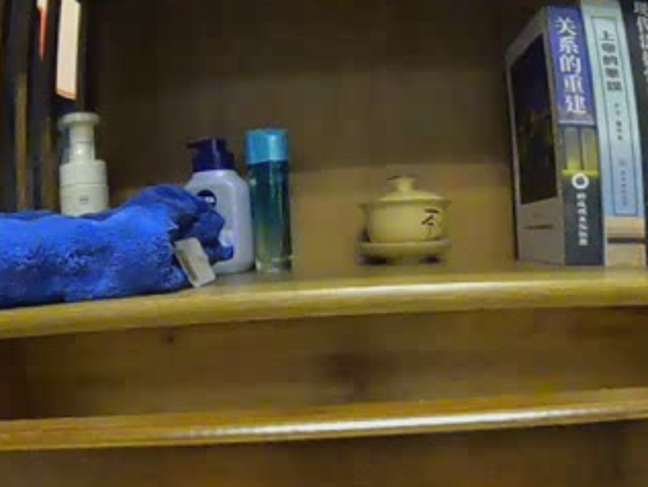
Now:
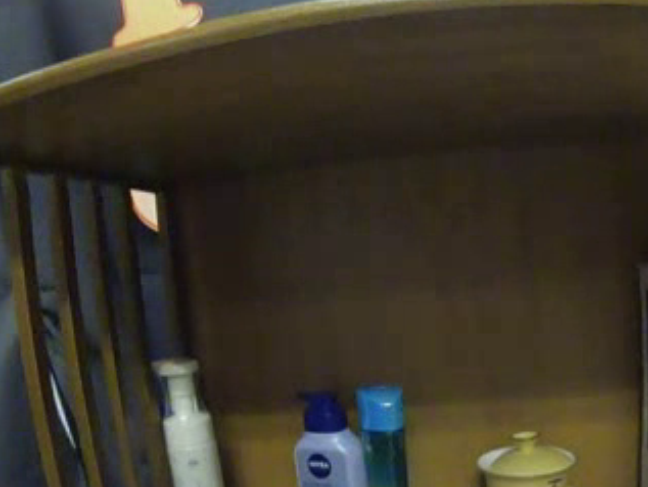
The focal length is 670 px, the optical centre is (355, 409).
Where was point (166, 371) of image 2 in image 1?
[69, 120]
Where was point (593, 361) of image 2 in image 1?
[468, 136]
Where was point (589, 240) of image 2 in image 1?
[459, 38]
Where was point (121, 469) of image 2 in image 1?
[16, 207]
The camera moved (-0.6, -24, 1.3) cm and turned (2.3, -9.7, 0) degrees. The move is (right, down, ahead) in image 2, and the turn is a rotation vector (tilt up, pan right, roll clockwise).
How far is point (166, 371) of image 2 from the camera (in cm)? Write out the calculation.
In image 1: (69, 120)
Lens distortion: too large to triangulate
Depth ≈ 55.4 cm
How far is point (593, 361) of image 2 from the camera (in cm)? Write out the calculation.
In image 1: (468, 136)
Lens distortion: too large to triangulate
Depth ≈ 58.9 cm
